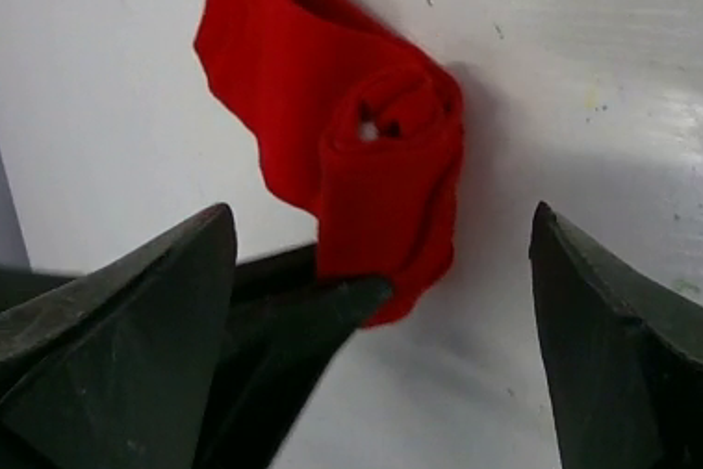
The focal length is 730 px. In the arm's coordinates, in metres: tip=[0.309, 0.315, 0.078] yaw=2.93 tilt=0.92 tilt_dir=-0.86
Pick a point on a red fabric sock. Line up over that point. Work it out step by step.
Red fabric sock: at (310, 71)
Going straight down, the gripper lands at: (566, 144)
Error right in the picture ≈ -0.088 m
Error up in the picture ≈ 0.005 m
Picture right, in the arm's axes = (cos(yaw), sin(yaw)) = (cos(2.93), sin(2.93)) = (-0.978, 0.210)
Picture up, in the arm's axes = (-sin(yaw), cos(yaw)) = (-0.210, -0.978)
Move = error right · picture right + error up · picture up = -0.088 · (-0.978, 0.210) + 0.005 · (-0.210, -0.978) = (0.085, -0.023) m
New position = tip + move = (0.309, 0.315) + (0.085, -0.023) = (0.394, 0.292) m
Length of the move = √(0.085² + (-0.023)²) = 0.088 m
Lined up before the move (within 0.02 m)? 0.088 ≥ 0.02, so no
